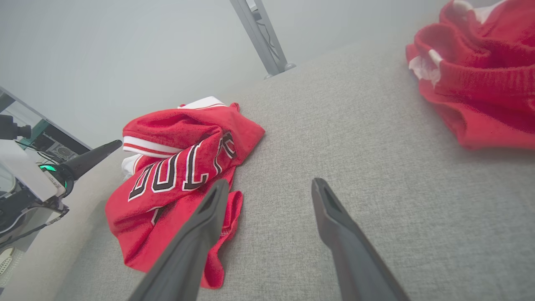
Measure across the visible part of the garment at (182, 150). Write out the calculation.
Actual span ~ 18.1 cm
Edge pixels: (109, 226), (226, 106)
Span in pixels = sqrt((226 - 109)**2 + (226 - 106)**2) = 168 px
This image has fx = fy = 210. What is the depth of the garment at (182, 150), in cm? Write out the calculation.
Distance = focal length * actual span / span in pixels = 210 * 18.1 / 168 = 22.6 cm
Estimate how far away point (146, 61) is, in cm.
67.1
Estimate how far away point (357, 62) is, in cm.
27.5
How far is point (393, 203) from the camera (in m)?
0.139
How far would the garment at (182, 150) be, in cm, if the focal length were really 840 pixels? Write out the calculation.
Distance = focal length * actual span / span in pixels = 840 * 18.1 / 168 = 90.5 cm
